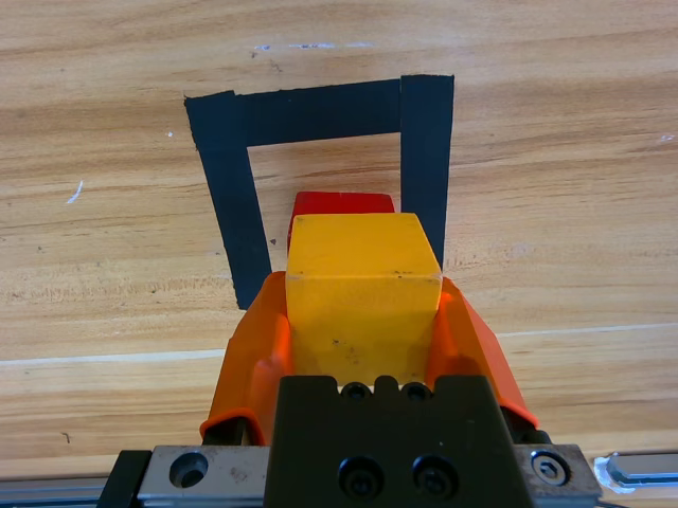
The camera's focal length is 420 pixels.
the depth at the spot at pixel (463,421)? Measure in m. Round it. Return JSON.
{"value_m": 0.07}

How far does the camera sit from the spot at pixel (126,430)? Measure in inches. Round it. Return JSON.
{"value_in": 11}

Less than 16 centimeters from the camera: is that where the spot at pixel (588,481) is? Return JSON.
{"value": true}

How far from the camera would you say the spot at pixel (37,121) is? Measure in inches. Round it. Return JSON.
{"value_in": 6}

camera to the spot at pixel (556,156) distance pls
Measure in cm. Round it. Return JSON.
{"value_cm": 17}

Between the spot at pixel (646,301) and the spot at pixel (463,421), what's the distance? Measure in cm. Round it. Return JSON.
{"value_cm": 19}

